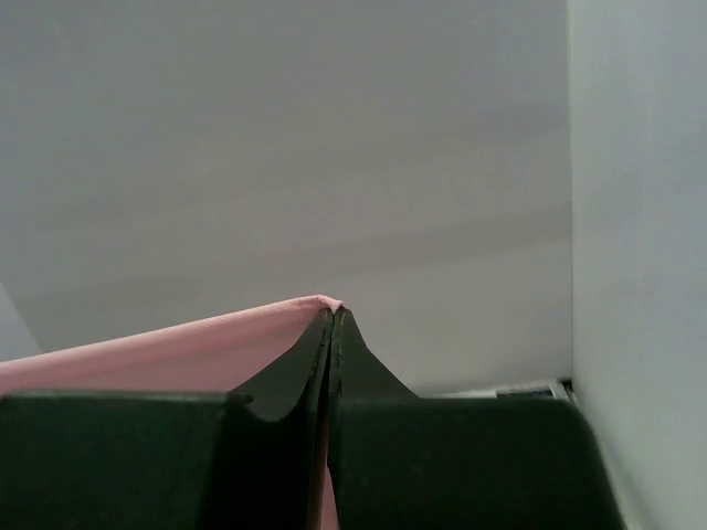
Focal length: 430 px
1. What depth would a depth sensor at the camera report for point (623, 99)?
It's 52.7 cm away.
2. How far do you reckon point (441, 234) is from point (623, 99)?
Around 35.8 cm.
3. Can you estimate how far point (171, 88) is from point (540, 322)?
The distance is about 81.9 cm.
